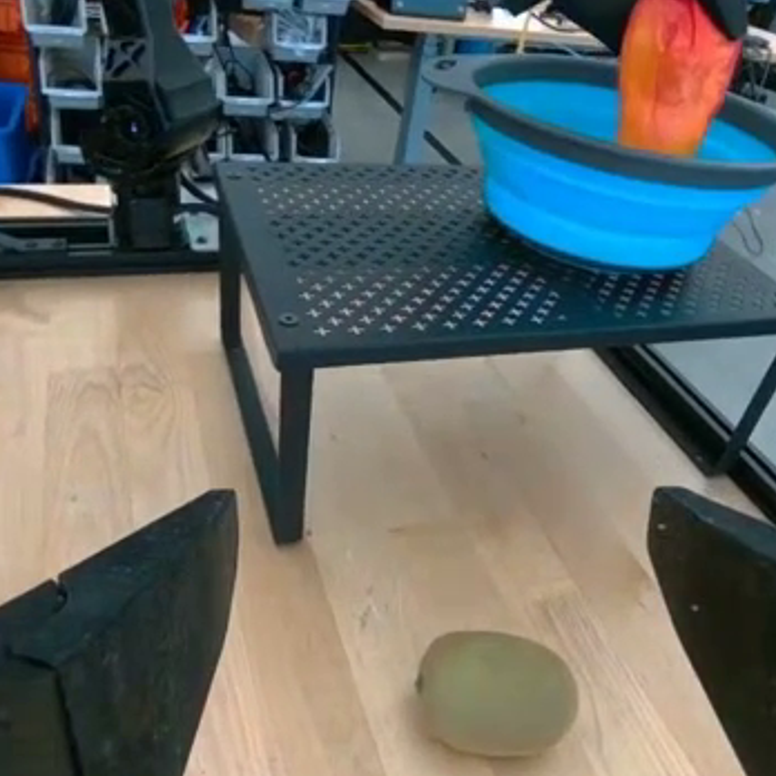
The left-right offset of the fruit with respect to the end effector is 14.9 centimetres right.
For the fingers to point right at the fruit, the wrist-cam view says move up.
